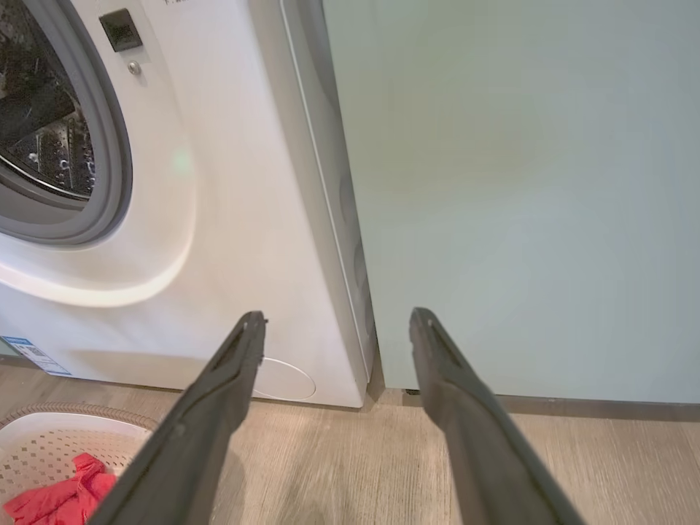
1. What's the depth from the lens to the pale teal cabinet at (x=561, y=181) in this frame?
23.5 cm
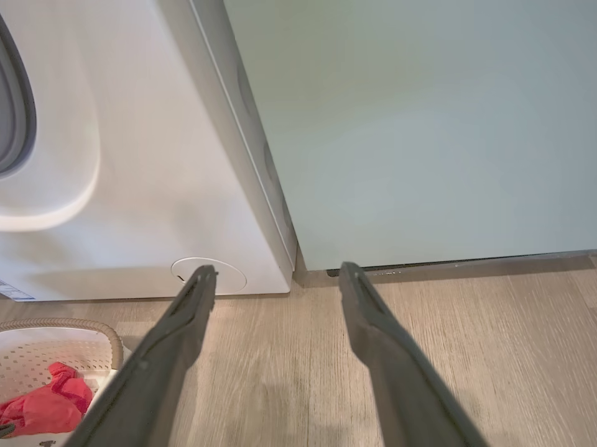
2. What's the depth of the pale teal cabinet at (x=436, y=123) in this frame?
24.4 cm
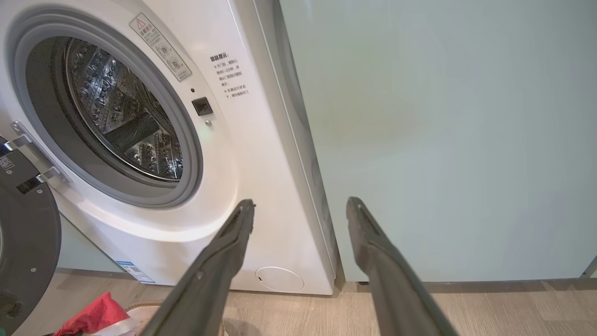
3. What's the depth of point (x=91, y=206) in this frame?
49.3 cm
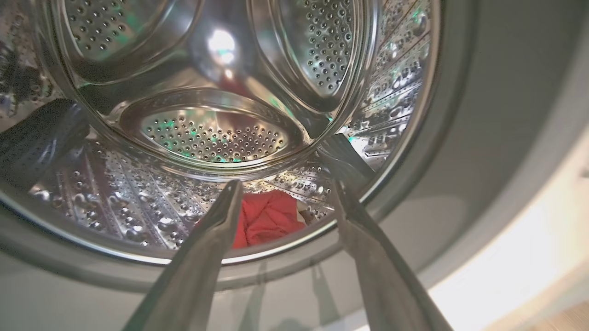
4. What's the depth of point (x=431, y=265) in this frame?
12.8 cm
